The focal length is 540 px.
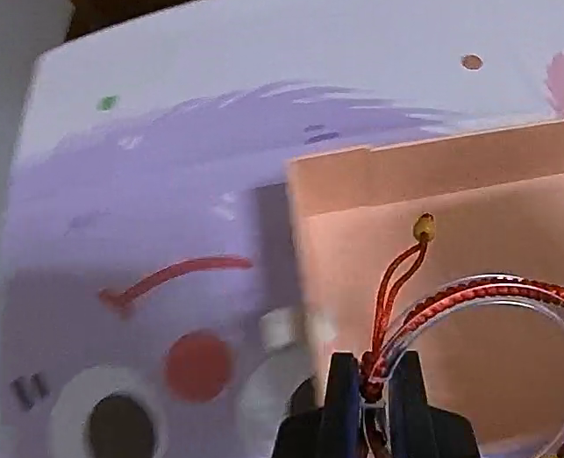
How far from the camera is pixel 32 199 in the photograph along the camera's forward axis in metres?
0.314

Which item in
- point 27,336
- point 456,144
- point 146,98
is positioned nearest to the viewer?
point 456,144

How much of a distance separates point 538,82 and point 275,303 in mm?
194

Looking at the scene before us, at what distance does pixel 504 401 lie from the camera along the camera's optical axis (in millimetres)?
200

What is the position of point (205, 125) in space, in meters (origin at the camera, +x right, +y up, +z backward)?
(-0.045, 0.059, -0.309)

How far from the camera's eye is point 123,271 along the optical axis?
27.6cm

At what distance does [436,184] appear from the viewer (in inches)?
9.55

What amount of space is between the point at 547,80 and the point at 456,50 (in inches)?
2.28

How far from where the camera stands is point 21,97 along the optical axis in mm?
1128

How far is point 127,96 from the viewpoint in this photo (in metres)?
0.335

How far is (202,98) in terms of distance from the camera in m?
0.320

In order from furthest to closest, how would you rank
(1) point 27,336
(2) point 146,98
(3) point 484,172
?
1. (2) point 146,98
2. (1) point 27,336
3. (3) point 484,172

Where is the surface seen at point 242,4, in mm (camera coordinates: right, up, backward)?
(-31, 155, -355)

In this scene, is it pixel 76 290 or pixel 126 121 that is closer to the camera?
pixel 76 290

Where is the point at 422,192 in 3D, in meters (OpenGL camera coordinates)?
(0.064, 0.017, -0.242)

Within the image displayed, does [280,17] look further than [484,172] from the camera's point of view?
Yes

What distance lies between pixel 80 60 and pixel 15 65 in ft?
2.994

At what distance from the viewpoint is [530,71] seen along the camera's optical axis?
28.3 centimetres

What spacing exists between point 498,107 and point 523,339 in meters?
0.134

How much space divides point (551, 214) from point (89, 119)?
0.282 metres

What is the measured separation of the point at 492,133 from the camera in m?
0.214

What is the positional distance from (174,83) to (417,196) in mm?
176

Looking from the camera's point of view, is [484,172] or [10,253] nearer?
[484,172]
